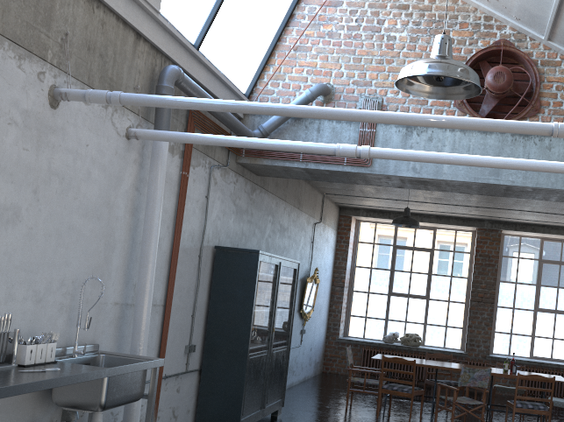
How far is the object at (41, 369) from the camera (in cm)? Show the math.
Edges: (17, 370), (60, 368)
Real size ~ 28.2 cm
Apparent size = sqrt((60 - 17)**2 + (370 - 368)**2) = 43 px
Focal length ~ 780 px
Distance = focal length * real size / apparent size = 780 * 28.2 / 43 = 511.5 cm
